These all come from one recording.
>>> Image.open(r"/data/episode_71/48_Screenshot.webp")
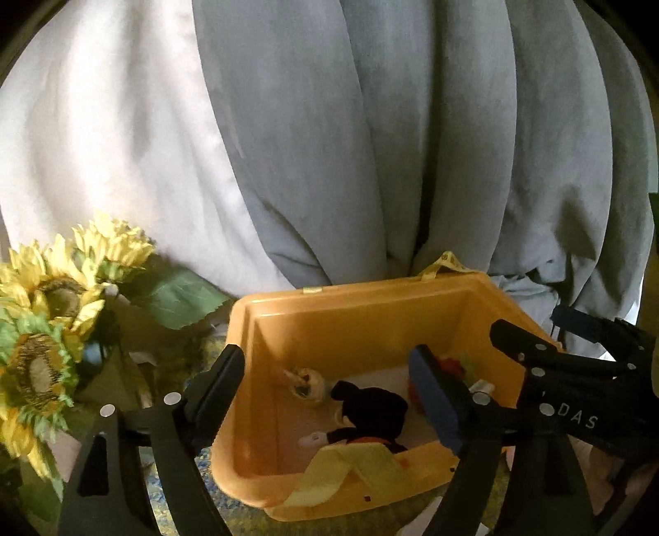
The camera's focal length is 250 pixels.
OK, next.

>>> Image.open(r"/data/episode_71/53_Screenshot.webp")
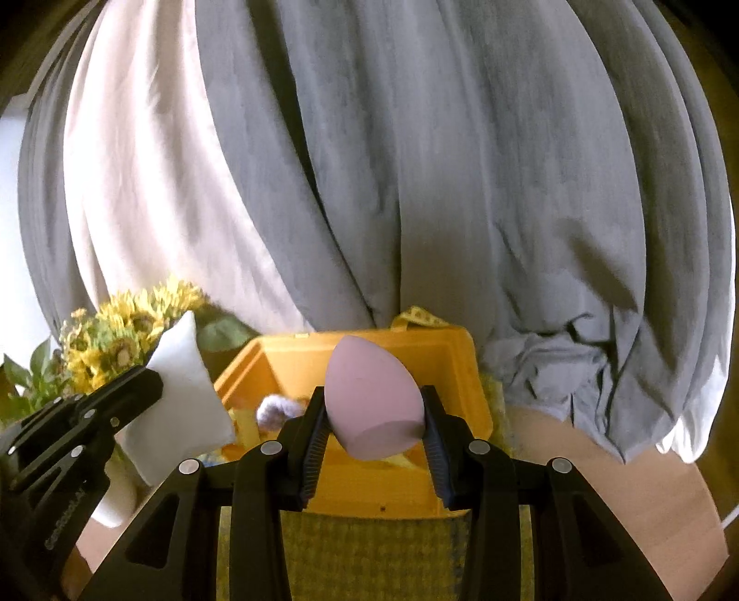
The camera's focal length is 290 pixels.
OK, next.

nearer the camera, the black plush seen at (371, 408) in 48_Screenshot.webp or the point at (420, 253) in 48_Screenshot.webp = black plush seen at (371, 408) in 48_Screenshot.webp
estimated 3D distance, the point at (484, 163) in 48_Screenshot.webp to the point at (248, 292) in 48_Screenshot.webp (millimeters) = 322
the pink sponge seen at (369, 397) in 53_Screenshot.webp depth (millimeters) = 93
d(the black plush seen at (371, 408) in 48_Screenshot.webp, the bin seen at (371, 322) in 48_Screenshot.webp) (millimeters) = 94
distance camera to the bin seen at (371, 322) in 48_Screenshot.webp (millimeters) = 271
